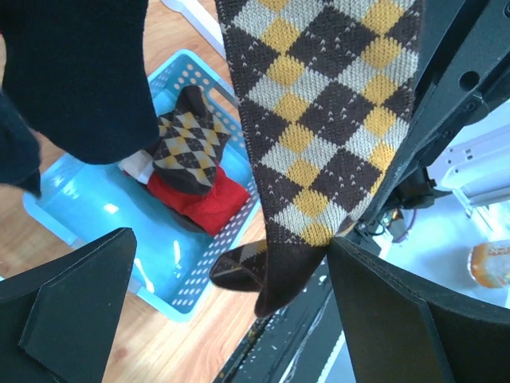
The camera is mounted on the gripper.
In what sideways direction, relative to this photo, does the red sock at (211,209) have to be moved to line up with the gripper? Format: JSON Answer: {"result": "right"}
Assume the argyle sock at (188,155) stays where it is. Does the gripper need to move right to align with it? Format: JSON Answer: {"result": false}
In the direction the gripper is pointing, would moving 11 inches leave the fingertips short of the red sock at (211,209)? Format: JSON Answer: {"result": false}
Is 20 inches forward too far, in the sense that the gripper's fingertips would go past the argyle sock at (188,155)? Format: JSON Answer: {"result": true}
